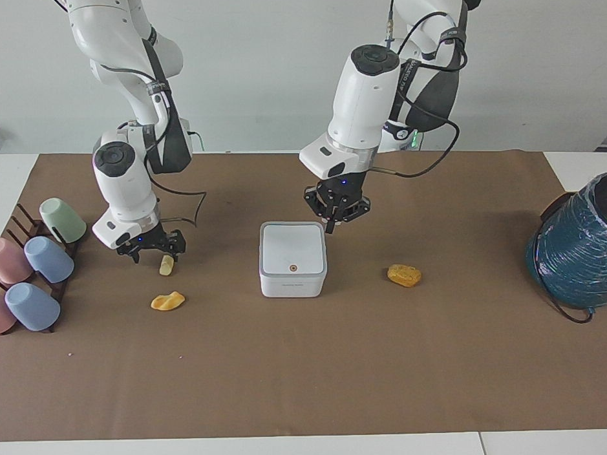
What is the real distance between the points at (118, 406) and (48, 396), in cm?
14.8
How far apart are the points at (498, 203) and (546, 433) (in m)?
0.596
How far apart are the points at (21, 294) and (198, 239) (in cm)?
40.7
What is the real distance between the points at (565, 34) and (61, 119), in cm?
223.2
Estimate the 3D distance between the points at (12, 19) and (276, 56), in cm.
100.6
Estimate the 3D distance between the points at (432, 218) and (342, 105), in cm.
63.3
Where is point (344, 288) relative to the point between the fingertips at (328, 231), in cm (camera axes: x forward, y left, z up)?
16.6, -6.1, -14.2
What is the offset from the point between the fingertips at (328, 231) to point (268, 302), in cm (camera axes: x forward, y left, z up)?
14.0, 12.5, -17.0
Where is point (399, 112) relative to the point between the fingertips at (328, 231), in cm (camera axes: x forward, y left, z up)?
-17.5, -9.4, 19.0
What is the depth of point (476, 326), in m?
0.920
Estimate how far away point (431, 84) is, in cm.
60.0
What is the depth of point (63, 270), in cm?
93.8
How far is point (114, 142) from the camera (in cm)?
69.1
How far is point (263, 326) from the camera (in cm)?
91.3
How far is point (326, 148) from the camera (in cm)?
63.4
